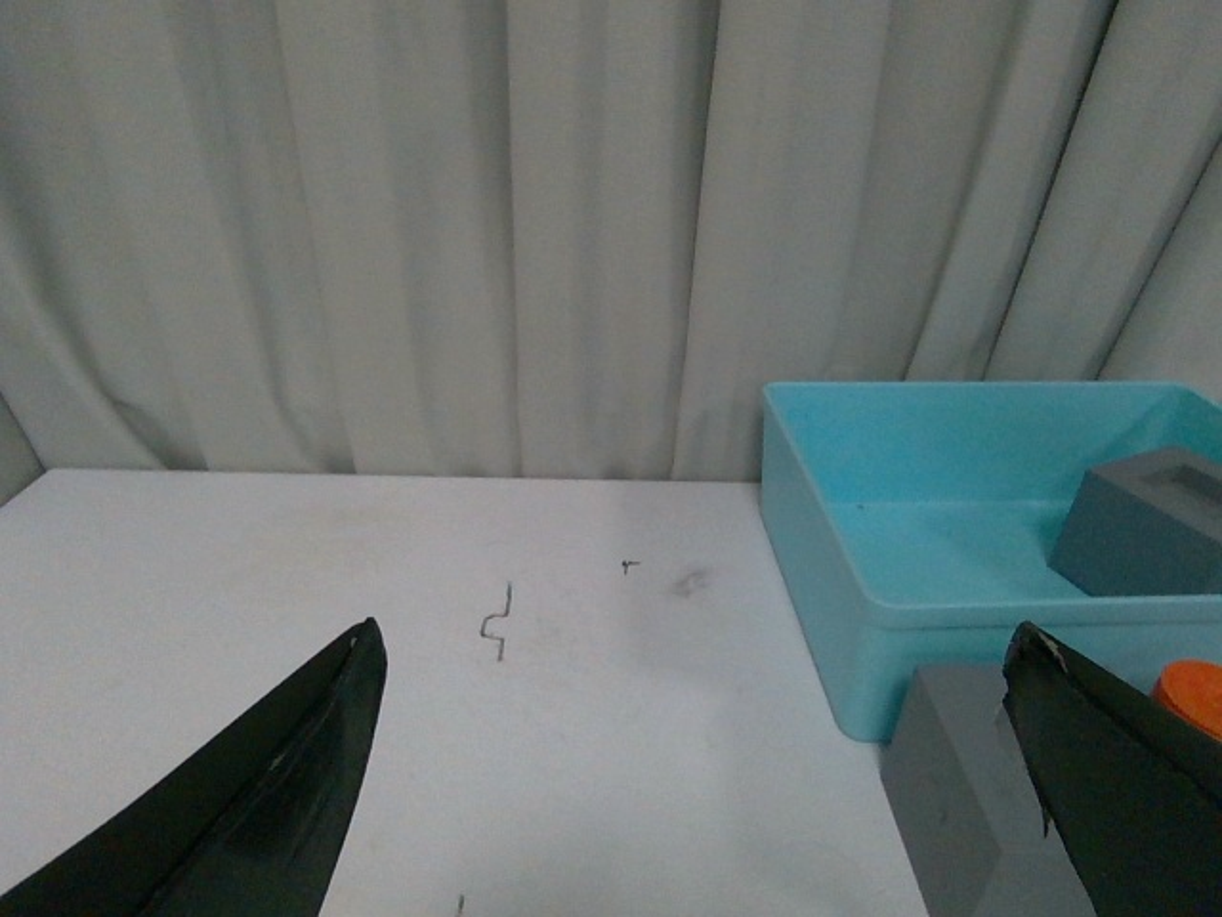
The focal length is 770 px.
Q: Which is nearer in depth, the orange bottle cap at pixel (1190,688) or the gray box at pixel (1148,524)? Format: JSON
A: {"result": "orange bottle cap"}
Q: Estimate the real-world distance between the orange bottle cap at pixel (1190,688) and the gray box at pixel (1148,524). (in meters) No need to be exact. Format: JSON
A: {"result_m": 0.15}
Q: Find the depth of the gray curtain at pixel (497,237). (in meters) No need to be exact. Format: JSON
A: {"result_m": 0.49}
